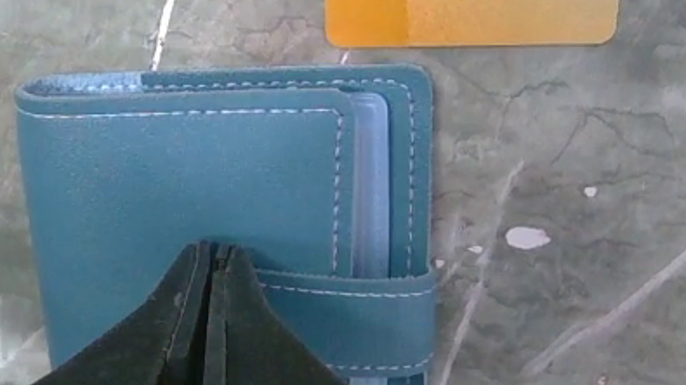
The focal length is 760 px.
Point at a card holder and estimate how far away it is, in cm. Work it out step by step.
Pixel: (266, 160)
Edge pixels: (33, 237), (428, 230)
Size in the image = sqrt((428 - 33)^2 + (237 - 230)^2) = 395 px
Real size: about 7.8 cm
Depth = focal length * real size / size in the image = 760 * 7.8 / 395 = 15.0 cm
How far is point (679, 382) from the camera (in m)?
0.157
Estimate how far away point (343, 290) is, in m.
0.138
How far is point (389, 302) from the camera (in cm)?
13.7
